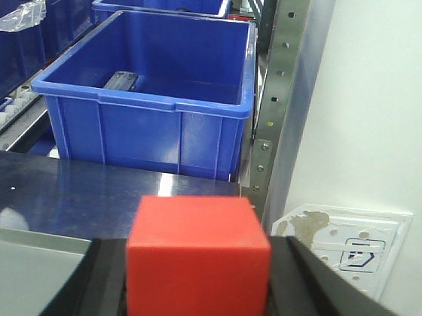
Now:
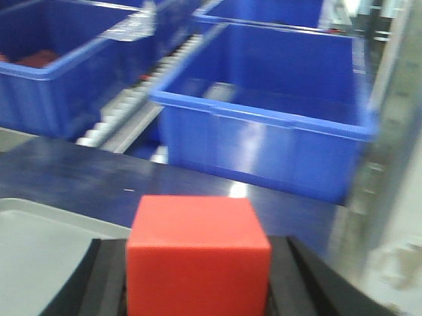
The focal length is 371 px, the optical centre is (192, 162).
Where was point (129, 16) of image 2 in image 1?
[21, 5]
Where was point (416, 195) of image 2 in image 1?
[306, 166]
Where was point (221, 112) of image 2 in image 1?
[109, 100]
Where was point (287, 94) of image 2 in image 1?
[190, 80]
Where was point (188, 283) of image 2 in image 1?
moved
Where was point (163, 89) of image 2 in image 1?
[46, 79]
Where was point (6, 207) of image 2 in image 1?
out of view
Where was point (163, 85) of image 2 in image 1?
[46, 75]
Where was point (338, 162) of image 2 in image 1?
[223, 141]
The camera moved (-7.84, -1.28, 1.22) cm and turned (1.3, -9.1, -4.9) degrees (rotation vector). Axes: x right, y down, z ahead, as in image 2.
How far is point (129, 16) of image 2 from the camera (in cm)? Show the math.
In image 1: (21, 5)
Lens distortion: small
Without the rotation = (21, 5) rotated by (-1.3, 9.1, 4.9) degrees = (102, 12)
Disparity in x = 102 - 129 = -27 px
Pixels from centre = 102 - 192 = -90 px
Depth = (focal length * move right - pixels from centre * move ahead) / disparity = (371 * (-7.84) - (-90) * 1.22) / (-27) = (-2908.64 - (-109.8)) / (-27) = -2798.84 / (-27) = 103.7 cm
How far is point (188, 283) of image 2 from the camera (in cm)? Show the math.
In image 1: it moved, so can't triangulate
Depth: about 8.8 cm
